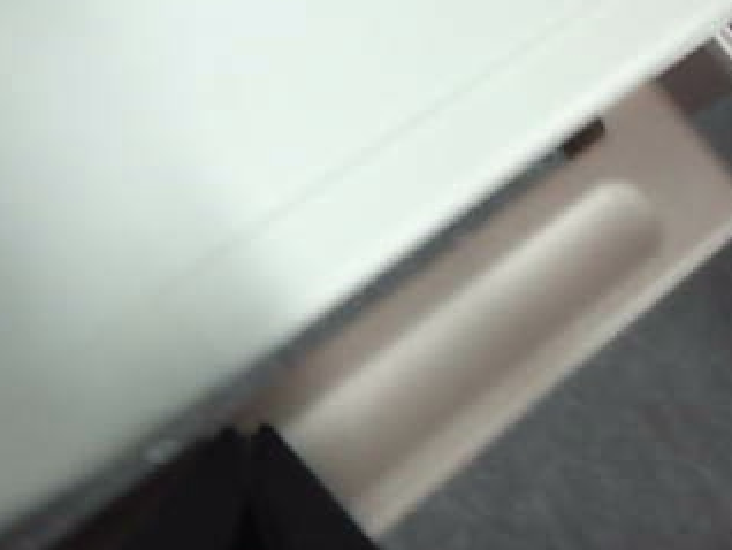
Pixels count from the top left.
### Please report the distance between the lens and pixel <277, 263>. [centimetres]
11 centimetres

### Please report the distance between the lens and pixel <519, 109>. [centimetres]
12 centimetres

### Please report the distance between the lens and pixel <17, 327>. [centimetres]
10 centimetres

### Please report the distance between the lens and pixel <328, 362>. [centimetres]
14 centimetres

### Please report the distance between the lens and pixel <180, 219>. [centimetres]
11 centimetres

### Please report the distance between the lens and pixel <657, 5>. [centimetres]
13 centimetres

